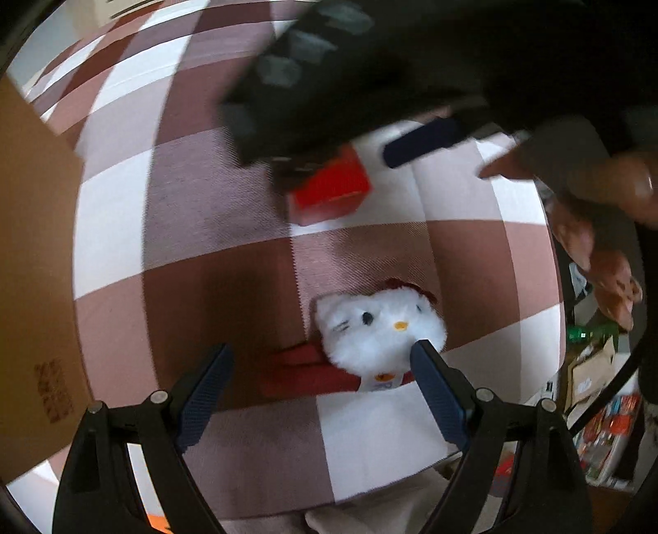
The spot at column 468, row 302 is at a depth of 7.3 inches.
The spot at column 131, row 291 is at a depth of 5.5 inches.
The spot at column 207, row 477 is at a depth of 5.1 inches.
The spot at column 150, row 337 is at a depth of 5.5 inches.
